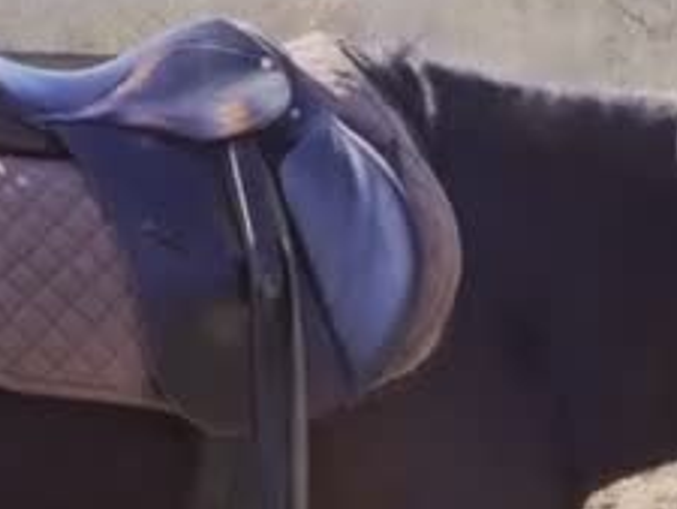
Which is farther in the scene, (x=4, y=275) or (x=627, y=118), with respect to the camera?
(x=627, y=118)

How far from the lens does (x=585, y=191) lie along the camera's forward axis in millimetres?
2783

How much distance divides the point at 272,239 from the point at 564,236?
0.54 metres

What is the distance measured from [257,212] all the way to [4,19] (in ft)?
78.6

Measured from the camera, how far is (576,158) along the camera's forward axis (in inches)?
110

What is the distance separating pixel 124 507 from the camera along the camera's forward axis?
2.42 metres

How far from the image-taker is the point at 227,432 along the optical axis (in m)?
2.40

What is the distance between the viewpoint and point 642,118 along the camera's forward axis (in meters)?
2.89

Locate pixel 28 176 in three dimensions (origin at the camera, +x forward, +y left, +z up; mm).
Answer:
(2415, 410, 105)

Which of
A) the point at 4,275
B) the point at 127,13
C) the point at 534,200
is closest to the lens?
the point at 4,275

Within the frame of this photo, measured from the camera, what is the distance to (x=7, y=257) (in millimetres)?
2347

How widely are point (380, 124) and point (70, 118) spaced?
1.51 ft

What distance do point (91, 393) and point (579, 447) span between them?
0.79 meters

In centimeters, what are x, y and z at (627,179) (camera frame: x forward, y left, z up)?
(282, -47, 12)

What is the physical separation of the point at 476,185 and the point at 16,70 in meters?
0.70

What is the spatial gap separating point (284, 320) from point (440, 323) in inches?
9.2

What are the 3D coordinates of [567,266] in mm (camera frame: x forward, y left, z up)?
(2729, -355, -19)

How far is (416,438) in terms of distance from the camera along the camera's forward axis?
2521mm

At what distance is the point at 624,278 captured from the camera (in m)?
2.77

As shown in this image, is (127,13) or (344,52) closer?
(344,52)

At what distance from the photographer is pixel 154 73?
2580 millimetres

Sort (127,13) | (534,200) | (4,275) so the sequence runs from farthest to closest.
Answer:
(127,13) > (534,200) > (4,275)

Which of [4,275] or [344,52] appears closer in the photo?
[4,275]
